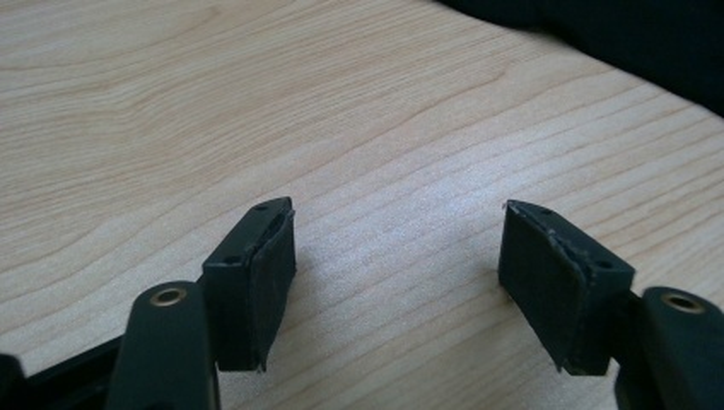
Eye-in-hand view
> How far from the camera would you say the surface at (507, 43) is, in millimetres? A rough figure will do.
159 millimeters
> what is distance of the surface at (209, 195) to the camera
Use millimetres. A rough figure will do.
120 millimeters
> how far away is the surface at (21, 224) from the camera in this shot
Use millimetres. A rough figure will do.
114 millimeters
